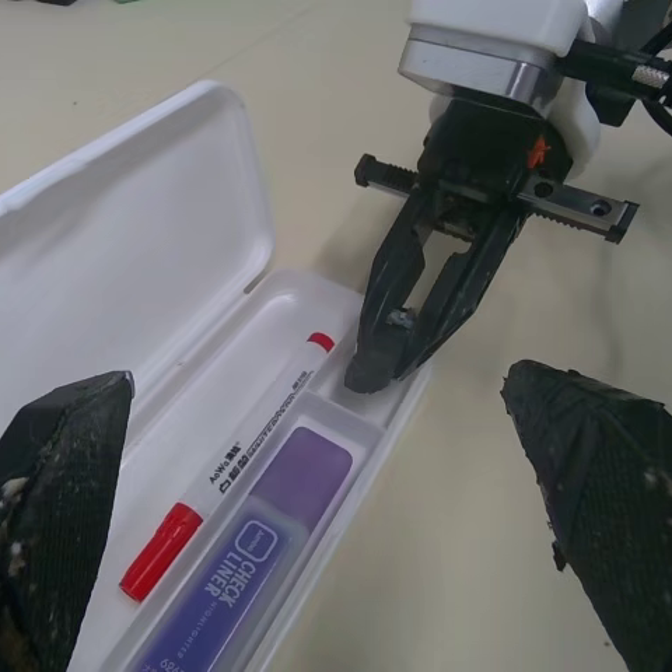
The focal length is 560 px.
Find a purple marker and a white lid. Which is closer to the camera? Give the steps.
Purple marker: pixel (206, 633), depth ≈ 17.3 cm
White lid: pixel (100, 266), depth ≈ 20.1 cm
Comparison: 17.3 < 20.1
Closer to the camera: purple marker
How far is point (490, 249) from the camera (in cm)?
19.6
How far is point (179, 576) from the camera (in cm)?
18.4
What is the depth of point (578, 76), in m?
0.14
